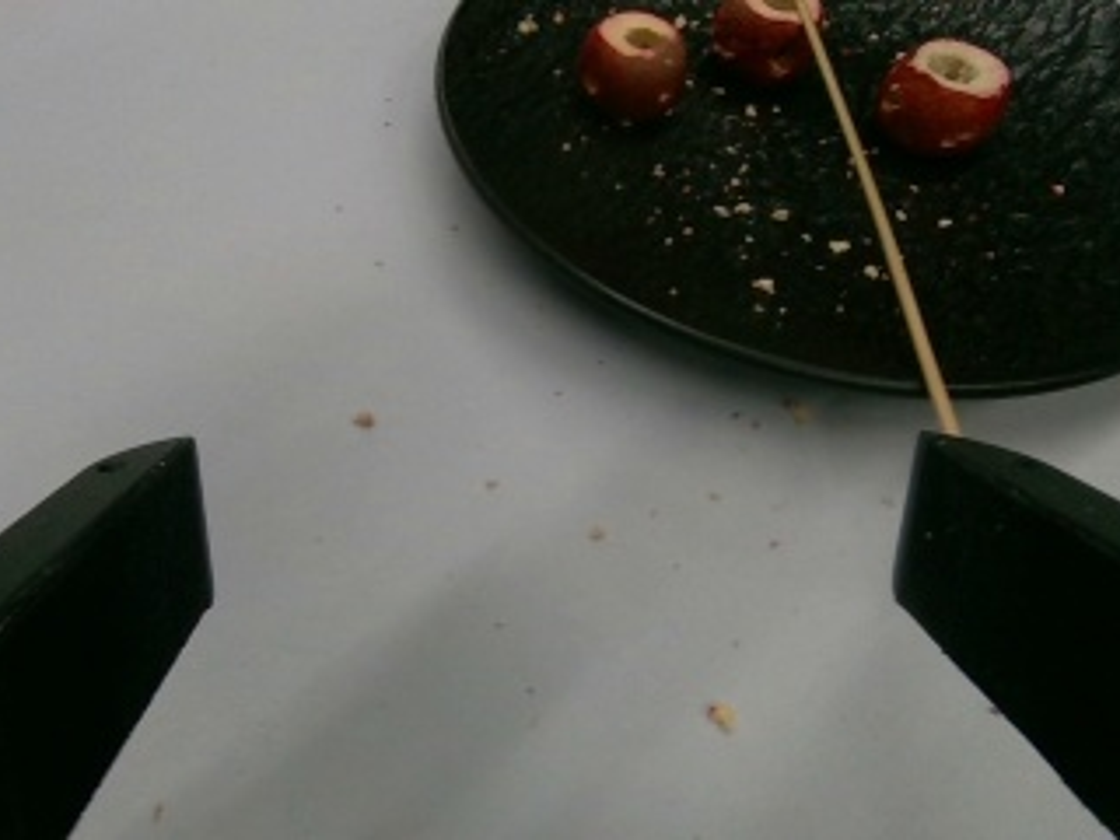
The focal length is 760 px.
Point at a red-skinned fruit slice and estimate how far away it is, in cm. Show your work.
Location: (635, 54)
Endpoints: (579, 66), (684, 66)
Size in pixels = 684 − 579 = 105 px
Actual size ≈ 2.8 cm
Depth = focal length × actual size ÷ size in pixels = 760 × 2.8 ÷ 105 = 20.3 cm
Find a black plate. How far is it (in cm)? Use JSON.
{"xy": [1051, 229], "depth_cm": 18.8}
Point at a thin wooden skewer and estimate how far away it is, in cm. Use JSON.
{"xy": [929, 358], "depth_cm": 15.5}
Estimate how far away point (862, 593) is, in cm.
14.9
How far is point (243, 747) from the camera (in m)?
0.133
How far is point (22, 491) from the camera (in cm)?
16.0
